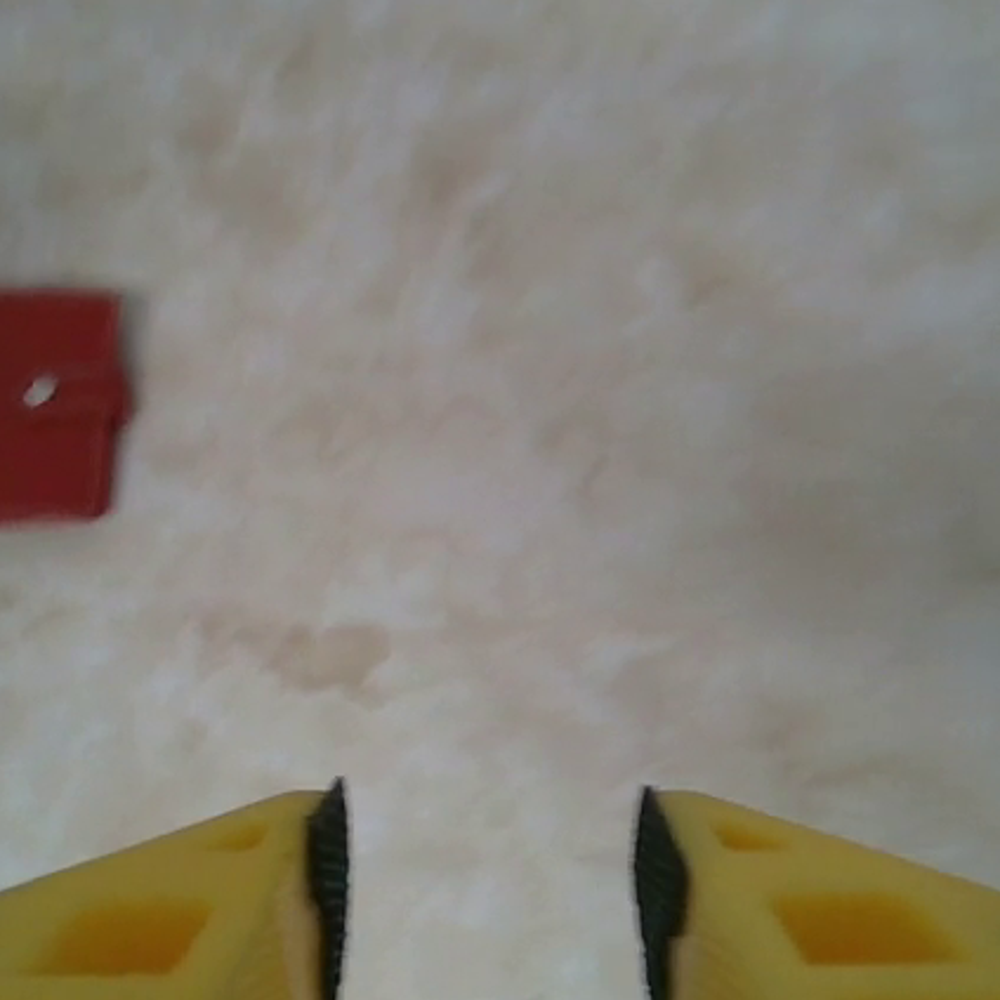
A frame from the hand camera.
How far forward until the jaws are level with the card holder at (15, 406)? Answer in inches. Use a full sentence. Moving straight along its axis, the tool tip reaches the level of the card holder at (15, 406) after 11.3 inches.
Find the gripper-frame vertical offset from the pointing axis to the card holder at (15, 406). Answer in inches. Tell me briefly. The gripper should go 2.5 inches down.
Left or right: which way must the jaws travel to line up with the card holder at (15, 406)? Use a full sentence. Measured against the claw, the card holder at (15, 406) lies left.
